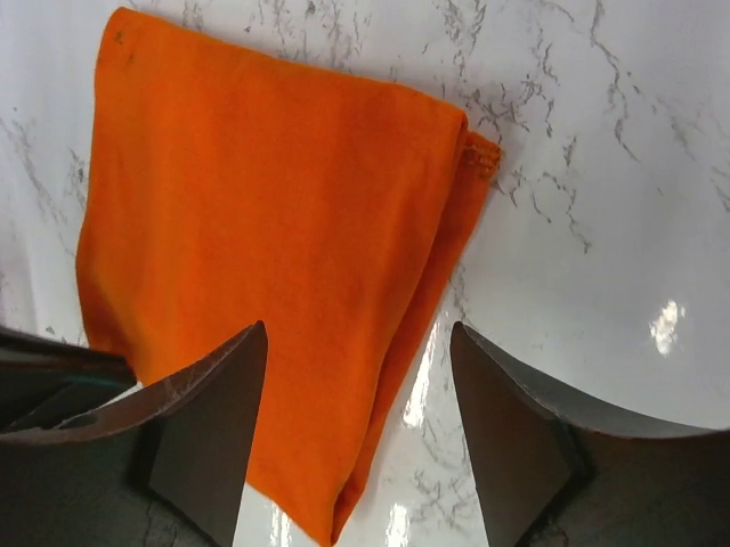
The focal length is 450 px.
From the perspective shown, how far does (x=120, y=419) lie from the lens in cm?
7.5

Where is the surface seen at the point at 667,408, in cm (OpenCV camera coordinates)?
(10.5, 4.6, 15.2)

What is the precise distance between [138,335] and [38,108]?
0.191 metres

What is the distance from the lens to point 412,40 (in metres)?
0.175

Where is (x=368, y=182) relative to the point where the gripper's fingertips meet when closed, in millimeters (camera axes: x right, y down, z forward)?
(4, -55, 19)

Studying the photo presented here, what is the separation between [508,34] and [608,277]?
0.093 meters

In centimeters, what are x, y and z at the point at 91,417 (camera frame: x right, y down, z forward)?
(-4.8, 2.5, 7.7)

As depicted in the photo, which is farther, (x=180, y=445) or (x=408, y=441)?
(x=408, y=441)

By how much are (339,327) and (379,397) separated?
3.5 cm

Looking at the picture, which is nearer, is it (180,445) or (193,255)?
(180,445)

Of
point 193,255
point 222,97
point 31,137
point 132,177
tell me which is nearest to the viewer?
point 222,97

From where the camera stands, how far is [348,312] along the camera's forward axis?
18.1cm

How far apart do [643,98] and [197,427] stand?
0.524 ft

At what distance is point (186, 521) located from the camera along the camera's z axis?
8.4 centimetres

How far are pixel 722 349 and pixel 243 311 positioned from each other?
0.183m

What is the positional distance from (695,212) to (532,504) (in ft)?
0.371

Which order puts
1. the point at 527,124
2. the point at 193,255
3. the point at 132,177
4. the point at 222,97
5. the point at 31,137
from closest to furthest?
the point at 527,124
the point at 222,97
the point at 193,255
the point at 132,177
the point at 31,137

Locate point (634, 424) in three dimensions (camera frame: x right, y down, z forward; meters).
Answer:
(0.043, 0.024, 0.070)

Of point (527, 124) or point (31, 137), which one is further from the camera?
point (31, 137)

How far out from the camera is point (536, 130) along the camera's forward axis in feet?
0.519

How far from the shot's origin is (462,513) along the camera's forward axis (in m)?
0.199

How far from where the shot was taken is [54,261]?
1.099 feet

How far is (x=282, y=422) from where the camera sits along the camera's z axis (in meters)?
0.205

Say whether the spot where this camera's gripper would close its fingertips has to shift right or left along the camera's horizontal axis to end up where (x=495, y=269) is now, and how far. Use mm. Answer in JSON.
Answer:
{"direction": "right", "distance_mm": 54}

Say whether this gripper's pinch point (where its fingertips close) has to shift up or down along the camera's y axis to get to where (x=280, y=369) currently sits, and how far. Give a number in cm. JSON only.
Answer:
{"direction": "down", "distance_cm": 2.2}

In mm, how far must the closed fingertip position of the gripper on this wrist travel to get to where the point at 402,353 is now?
45

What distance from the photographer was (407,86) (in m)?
0.178
